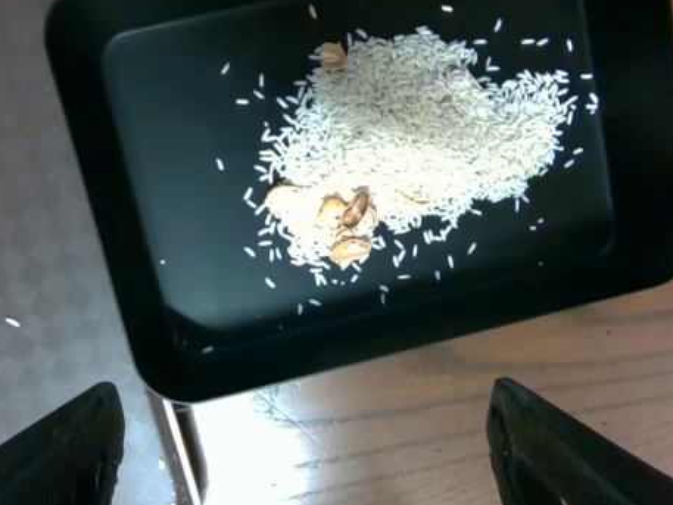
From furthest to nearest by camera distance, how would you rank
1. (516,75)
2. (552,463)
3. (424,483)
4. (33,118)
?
(424,483) → (516,75) → (33,118) → (552,463)

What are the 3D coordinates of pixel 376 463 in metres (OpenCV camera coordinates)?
(0.022, 0.119, 0.274)

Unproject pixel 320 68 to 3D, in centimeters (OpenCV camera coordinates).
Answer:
(-0.8, -9.3, 24.0)

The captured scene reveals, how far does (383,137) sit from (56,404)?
0.219 metres

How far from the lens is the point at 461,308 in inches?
10.20

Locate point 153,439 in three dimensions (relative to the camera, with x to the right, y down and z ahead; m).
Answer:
(-0.098, 0.100, 0.248)

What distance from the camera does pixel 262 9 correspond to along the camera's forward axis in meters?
0.233

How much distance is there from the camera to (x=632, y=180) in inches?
10.51

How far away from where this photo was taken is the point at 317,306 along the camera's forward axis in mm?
255

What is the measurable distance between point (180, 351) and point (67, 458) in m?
0.177

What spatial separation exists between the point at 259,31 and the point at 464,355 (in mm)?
205

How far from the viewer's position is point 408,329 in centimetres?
24.7

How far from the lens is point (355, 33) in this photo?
24.1cm

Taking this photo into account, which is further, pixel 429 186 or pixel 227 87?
pixel 429 186

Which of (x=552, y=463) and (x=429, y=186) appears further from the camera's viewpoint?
(x=429, y=186)

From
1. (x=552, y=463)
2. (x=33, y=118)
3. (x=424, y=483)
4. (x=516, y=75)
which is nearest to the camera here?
(x=552, y=463)

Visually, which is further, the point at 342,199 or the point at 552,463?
the point at 342,199

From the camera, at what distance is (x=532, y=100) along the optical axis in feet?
0.854

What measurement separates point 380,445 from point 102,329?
16.5cm

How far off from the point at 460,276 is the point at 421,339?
2.03 inches

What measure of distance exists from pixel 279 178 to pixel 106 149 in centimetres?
8.4

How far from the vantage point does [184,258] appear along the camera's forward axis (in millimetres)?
240

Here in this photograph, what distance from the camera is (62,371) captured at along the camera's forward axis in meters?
0.236
